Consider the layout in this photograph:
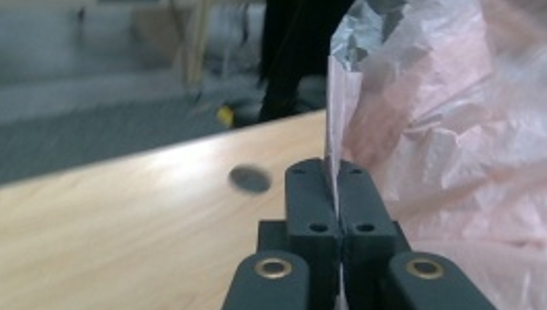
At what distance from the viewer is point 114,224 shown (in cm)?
41.4

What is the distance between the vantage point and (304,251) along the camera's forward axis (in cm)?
8.2

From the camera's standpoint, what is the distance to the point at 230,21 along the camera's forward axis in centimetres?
226.8

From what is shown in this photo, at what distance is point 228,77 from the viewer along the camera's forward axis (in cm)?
195.1

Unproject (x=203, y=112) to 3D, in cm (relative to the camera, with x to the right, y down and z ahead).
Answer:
(-26.3, -15.8, 169.6)

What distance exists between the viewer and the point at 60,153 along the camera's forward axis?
1.343 metres

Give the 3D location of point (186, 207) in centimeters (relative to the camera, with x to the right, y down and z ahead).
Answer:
(-8.8, 5.3, 45.4)

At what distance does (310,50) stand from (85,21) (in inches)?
44.33

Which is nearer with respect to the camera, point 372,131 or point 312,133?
point 372,131

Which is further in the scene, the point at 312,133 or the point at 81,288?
the point at 312,133

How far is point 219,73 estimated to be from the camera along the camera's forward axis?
77.41 inches

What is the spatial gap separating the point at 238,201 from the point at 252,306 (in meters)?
0.418

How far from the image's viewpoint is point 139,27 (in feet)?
6.747

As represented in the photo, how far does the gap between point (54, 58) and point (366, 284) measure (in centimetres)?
192.0

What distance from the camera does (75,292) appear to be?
350mm

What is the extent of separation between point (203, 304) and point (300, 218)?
1.015 feet

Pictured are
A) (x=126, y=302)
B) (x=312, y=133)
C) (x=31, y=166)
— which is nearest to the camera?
(x=126, y=302)

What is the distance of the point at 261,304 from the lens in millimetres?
63

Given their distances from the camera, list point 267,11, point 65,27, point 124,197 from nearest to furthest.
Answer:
point 124,197 < point 267,11 < point 65,27

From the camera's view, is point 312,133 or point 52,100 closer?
point 312,133

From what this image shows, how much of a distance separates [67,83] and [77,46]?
0.290 m

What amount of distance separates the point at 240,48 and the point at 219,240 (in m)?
1.783

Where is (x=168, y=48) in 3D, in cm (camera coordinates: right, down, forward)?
(-43.3, -43.6, 186.4)
